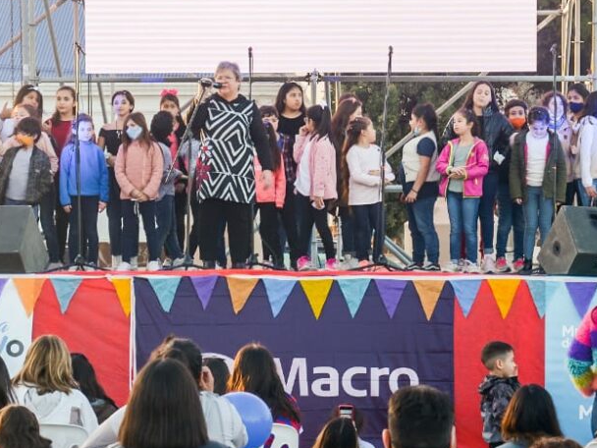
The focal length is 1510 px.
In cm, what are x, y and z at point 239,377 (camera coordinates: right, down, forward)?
(-26, 68, 672)

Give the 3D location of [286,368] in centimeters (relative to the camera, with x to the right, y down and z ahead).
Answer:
(-8, 91, 947)

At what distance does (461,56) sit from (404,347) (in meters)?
5.16

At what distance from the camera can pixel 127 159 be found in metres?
11.1

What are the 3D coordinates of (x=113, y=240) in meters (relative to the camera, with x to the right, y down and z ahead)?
(-1.41, 0.12, 11.48)

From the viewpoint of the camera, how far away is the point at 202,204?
35.2 feet

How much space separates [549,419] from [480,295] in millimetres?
3873

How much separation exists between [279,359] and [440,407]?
5171 mm

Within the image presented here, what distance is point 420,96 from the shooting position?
28454 mm

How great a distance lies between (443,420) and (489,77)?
10008 millimetres

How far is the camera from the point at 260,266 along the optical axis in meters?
10.8

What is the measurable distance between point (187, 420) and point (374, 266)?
20.0 ft

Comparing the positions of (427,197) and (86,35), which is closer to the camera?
(427,197)

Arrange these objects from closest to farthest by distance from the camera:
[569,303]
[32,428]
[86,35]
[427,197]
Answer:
[32,428] < [569,303] < [427,197] < [86,35]

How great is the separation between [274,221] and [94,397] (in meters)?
4.47

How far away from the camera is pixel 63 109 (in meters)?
11.8

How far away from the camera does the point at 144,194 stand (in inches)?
436

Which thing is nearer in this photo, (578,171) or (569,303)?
(569,303)

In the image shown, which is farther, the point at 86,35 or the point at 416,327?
the point at 86,35

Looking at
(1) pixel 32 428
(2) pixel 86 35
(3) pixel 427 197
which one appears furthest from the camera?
(2) pixel 86 35

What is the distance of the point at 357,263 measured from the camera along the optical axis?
1099 cm

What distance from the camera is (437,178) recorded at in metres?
11.2

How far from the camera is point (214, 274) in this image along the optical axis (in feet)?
31.4
